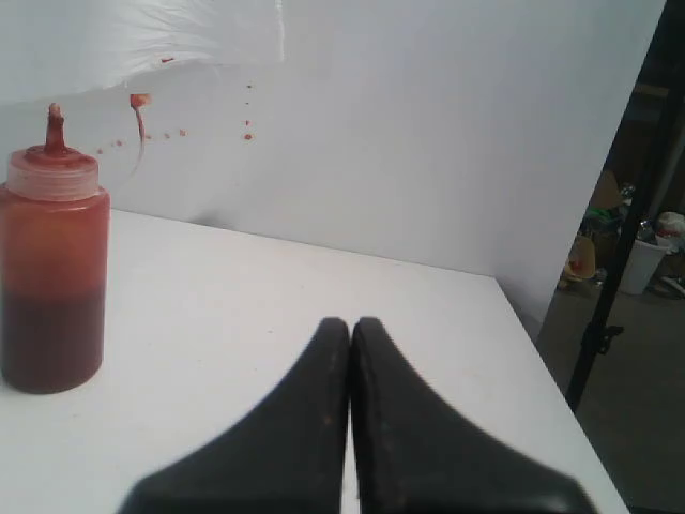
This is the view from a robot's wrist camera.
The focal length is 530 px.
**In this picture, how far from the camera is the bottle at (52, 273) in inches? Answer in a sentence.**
From the viewpoint of this photo, the bottle at (52, 273) is 14.1 inches away.

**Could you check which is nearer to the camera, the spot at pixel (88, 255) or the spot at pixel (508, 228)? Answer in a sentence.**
Of the two, the spot at pixel (88, 255) and the spot at pixel (508, 228), the one nearest the camera is the spot at pixel (88, 255).

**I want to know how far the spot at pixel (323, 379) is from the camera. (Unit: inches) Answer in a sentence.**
From where the picture was taken, the spot at pixel (323, 379) is about 3.5 inches away.

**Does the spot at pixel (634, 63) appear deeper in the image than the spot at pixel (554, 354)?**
no

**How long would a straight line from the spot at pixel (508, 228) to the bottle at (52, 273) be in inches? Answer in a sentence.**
The distance from the spot at pixel (508, 228) to the bottle at (52, 273) is 21.8 inches.

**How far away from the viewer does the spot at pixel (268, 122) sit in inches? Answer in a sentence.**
The spot at pixel (268, 122) is at a depth of 26.6 inches.

